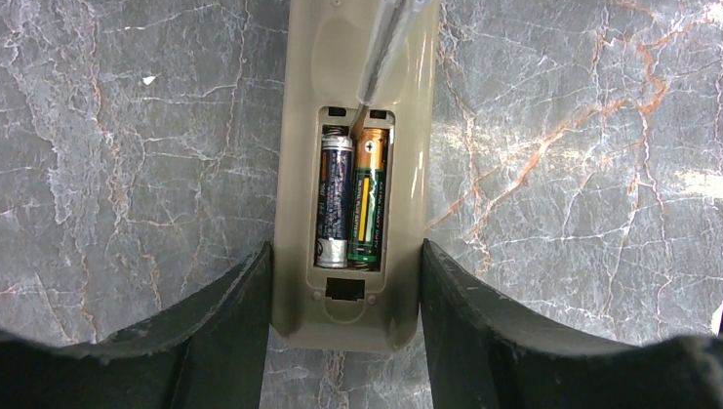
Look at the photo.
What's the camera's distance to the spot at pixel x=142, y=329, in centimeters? approx. 7.7 centimeters
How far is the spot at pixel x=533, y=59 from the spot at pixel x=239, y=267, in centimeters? approx. 12.5 centimeters
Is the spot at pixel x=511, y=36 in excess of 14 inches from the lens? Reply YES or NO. NO
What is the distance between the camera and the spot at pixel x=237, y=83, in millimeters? approx. 151 millimeters
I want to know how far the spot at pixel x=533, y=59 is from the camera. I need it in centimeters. approx. 15.4 centimeters
